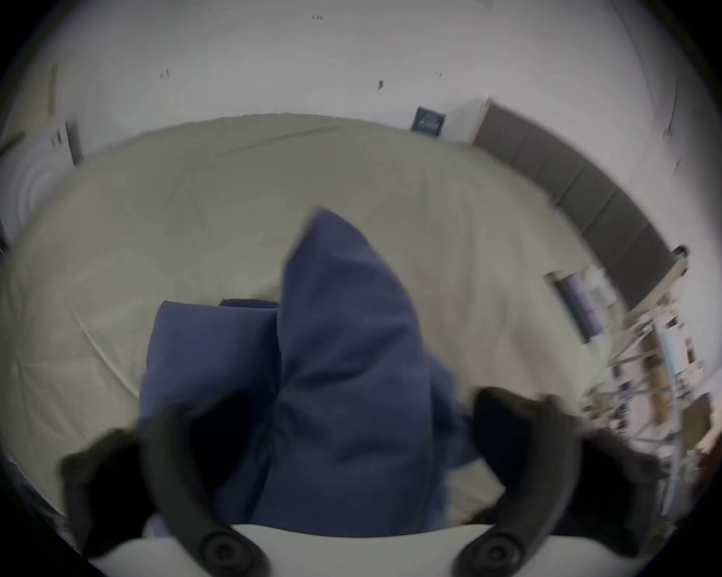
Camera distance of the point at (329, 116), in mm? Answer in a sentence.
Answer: The point at (329, 116) lies at roughly 786 mm from the camera.
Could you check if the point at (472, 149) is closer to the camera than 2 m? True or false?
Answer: true
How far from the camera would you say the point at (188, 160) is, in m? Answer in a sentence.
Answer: In this image, the depth of the point at (188, 160) is roughly 0.279 m.
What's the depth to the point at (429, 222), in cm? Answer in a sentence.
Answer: The camera is separated from the point at (429, 222) by 35.4 cm.
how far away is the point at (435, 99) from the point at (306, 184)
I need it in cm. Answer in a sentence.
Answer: As the crow flies, the point at (306, 184) to the point at (435, 99) is 105.5 cm.
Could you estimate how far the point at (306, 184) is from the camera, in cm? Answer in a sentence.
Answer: Along the camera's viewing axis, the point at (306, 184) is 31.1 cm out.
